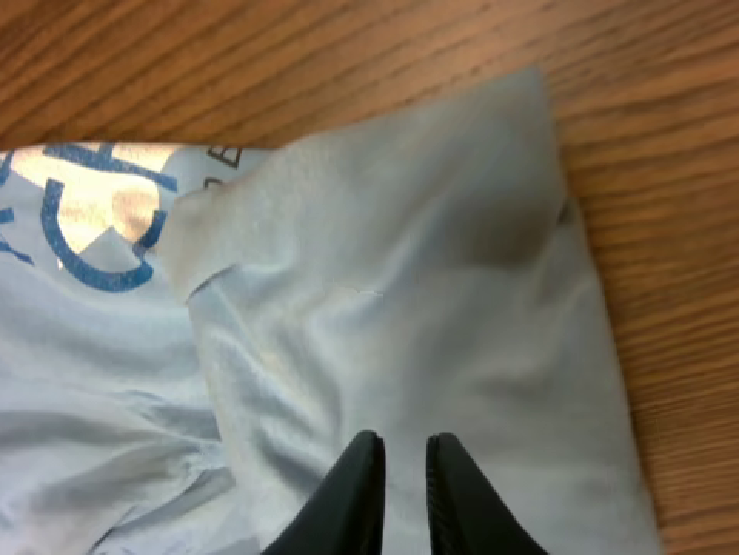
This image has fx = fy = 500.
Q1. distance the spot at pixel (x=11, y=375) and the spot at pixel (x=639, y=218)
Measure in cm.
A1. Around 29.0 cm.

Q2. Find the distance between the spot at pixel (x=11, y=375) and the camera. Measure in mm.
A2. 255 mm from the camera.

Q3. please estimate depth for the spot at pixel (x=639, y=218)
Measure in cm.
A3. 16.3 cm, roughly.

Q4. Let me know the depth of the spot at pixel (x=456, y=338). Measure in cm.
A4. Maybe 18.0 cm.

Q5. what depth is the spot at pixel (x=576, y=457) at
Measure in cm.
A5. It's 18.3 cm away.

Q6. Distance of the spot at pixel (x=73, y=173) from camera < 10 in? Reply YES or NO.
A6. YES

